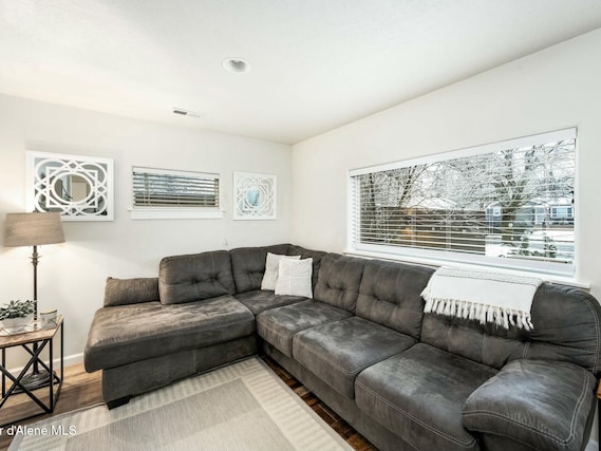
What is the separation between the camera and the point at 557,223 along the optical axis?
5.78ft

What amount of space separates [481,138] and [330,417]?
2304mm

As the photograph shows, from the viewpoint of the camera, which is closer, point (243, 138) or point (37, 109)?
point (37, 109)

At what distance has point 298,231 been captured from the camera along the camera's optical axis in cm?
401

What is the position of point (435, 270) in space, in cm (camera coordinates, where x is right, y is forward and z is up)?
(107, 214, -36)

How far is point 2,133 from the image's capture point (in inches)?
94.5

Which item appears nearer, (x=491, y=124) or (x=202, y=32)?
(x=202, y=32)

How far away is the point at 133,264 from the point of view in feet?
9.73

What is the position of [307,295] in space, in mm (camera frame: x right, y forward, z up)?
(85, 3003, -761)

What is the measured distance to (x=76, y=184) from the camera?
2.67 metres

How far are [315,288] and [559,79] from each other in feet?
8.27

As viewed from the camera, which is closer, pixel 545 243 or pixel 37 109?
pixel 545 243

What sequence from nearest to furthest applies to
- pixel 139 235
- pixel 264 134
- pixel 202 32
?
pixel 202 32
pixel 139 235
pixel 264 134

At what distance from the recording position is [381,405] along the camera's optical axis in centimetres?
144

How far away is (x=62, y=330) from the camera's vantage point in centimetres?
238

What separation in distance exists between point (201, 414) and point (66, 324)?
5.62ft

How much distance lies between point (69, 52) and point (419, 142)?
266 centimetres

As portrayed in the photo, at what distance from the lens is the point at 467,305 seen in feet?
5.90

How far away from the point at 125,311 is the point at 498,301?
2928mm

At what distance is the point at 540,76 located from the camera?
1.76 metres

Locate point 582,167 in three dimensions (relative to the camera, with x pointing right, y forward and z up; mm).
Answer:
(1688, 1614, 347)

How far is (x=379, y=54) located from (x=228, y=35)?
3.15ft

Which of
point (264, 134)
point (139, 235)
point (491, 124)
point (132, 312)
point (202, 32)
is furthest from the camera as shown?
point (264, 134)
